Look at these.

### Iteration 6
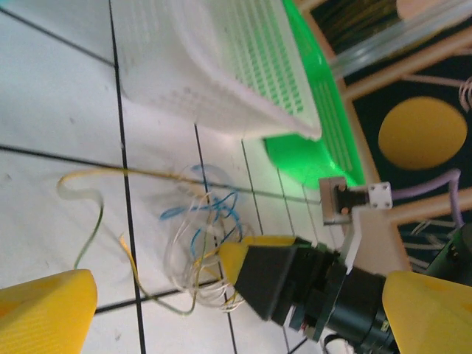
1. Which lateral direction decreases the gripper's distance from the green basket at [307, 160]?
right
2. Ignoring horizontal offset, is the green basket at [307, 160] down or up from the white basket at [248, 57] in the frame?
down
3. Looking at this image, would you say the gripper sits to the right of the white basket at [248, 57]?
no
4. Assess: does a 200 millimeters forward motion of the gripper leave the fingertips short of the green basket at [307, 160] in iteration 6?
yes

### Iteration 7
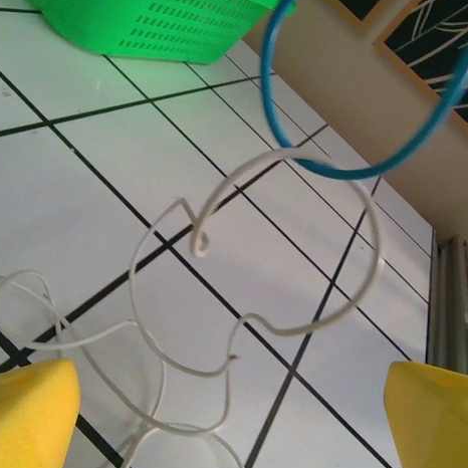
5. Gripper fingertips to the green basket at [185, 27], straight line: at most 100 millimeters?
no
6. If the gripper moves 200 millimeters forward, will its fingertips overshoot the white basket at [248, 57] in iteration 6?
no
